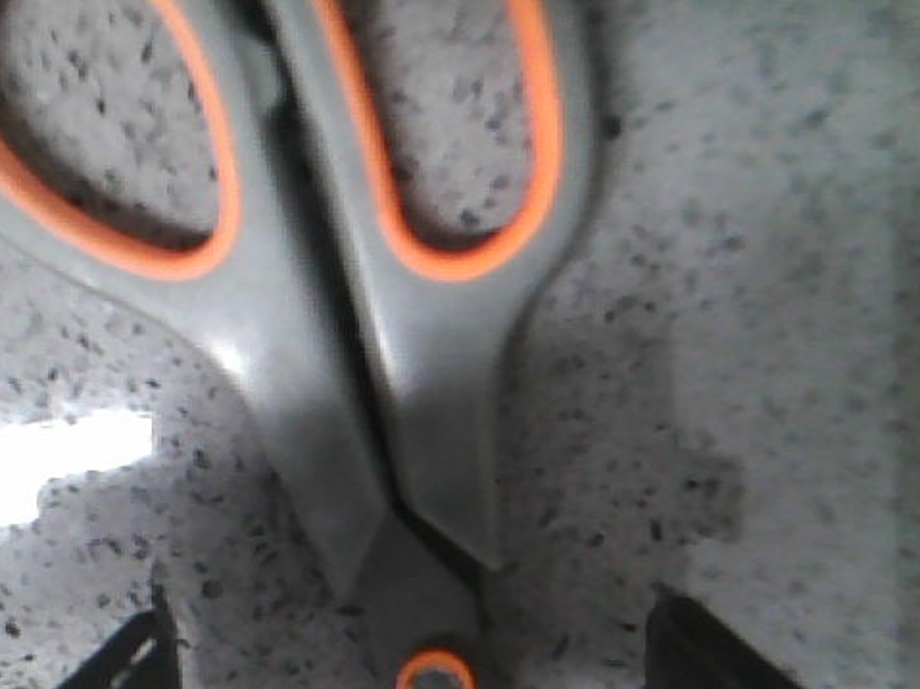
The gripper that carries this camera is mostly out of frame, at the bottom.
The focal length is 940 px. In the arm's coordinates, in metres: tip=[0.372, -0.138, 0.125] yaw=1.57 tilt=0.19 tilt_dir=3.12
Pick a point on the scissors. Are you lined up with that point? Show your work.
Scissors: at (375, 421)
Where the gripper would land: (418, 644)
Gap right in the picture ≈ -0.005 m
Gap up in the picture ≈ 0.031 m
Picture right, in the arm's axes = (cos(yaw), sin(yaw)) = (cos(1.57), sin(1.57)) = (0.001, 1.000)
Picture up, in the arm's axes = (-sin(yaw), cos(yaw)) = (-1.000, 0.001)
Move = gap right × picture right + gap up × picture up = -0.005 × (0.001, 1.000) + 0.031 × (-1.000, 0.001) = (-0.031, -0.005) m
Goal = tip + move = (0.372, -0.138) + (-0.031, -0.005) = (0.341, -0.143) m
Distance to move = √((-0.031)² + (-0.005)²) = 0.031 m
Lined up (within 0.02 m)? 0.031 ≥ 0.02, so no
